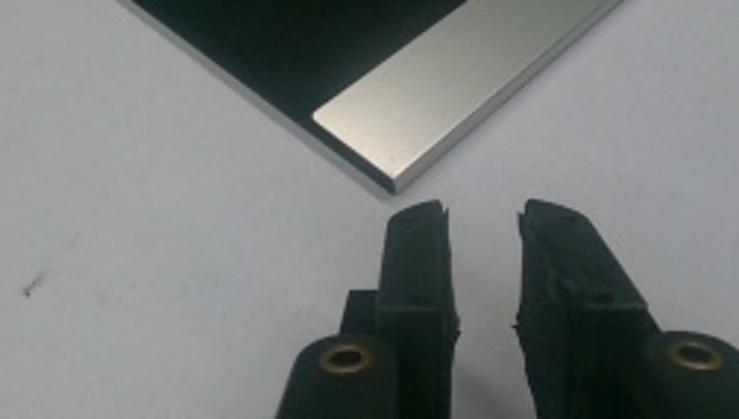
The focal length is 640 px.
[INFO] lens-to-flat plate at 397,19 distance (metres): 0.183
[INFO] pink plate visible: No.
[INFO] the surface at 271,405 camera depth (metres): 0.124
